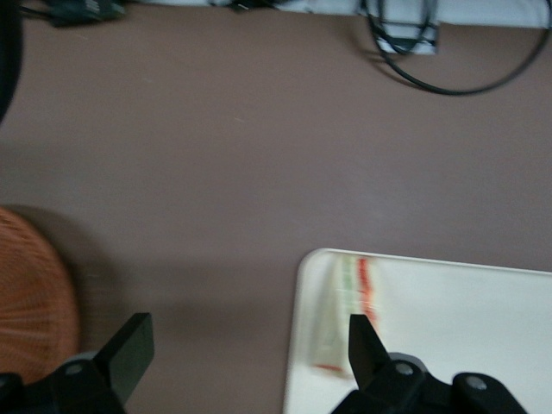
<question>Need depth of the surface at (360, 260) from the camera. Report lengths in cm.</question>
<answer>41.7 centimeters</answer>
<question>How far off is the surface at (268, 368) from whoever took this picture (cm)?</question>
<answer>40.7 centimeters</answer>
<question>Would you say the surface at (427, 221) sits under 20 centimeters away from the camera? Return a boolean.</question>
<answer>false</answer>
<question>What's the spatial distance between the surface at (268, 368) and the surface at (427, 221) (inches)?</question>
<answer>10.7 inches</answer>
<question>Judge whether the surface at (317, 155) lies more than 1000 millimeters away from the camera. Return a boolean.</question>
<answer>false</answer>
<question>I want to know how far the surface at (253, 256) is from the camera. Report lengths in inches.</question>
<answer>16.4 inches</answer>
